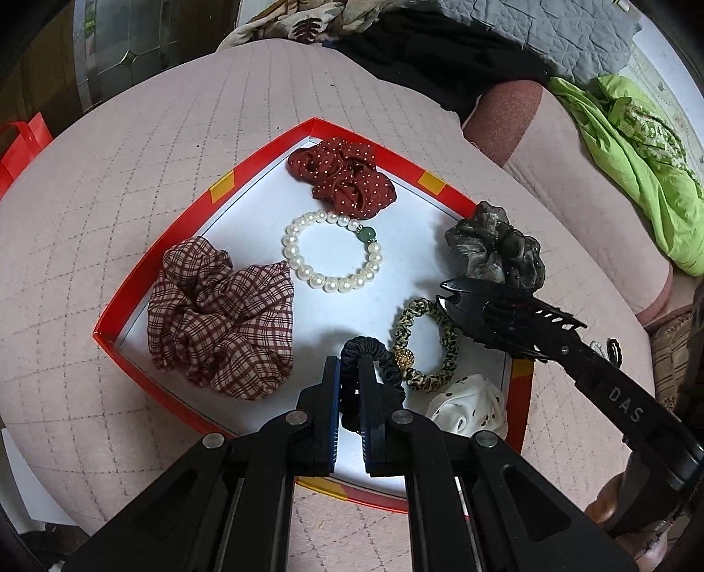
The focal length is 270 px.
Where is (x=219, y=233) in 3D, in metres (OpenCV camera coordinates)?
(-0.089, -0.042, 0.166)

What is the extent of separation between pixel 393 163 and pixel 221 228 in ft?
0.566

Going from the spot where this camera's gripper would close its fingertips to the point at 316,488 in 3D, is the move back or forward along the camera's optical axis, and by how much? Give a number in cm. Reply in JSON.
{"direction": "back", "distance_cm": 3.2}

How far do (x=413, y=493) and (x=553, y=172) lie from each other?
60.0 centimetres

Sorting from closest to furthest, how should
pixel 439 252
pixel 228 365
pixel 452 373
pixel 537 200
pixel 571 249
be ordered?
pixel 228 365, pixel 452 373, pixel 439 252, pixel 571 249, pixel 537 200

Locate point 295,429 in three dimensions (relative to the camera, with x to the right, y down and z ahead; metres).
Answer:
(-0.016, 0.039, 0.070)

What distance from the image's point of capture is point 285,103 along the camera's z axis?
282 millimetres

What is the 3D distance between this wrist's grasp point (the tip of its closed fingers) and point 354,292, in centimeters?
6.0

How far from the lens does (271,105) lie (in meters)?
0.272

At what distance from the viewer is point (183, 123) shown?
21.9cm

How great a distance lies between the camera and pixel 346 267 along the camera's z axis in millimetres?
184

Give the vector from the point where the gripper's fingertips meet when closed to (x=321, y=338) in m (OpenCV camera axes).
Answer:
(-0.016, -0.010, 0.026)

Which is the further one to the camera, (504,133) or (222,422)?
(504,133)

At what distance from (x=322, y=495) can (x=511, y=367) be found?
175 mm

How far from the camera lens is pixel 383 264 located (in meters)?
0.197

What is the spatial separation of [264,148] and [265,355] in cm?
16.1

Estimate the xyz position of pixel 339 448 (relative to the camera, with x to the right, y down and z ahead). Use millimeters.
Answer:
(-6, 84, 133)

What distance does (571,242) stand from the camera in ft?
1.300

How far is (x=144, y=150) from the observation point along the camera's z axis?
0.617 feet

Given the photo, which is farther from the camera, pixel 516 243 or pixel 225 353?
pixel 516 243

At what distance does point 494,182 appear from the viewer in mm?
362

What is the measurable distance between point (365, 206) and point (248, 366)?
14.0cm

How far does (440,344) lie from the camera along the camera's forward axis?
0.593 ft

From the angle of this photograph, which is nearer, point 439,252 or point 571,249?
point 439,252

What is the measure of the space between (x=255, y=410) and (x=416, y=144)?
0.359m

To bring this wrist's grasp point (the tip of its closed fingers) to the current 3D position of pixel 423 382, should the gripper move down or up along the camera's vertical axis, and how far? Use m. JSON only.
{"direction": "down", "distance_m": 0.020}

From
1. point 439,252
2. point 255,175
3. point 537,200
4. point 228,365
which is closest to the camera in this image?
point 228,365
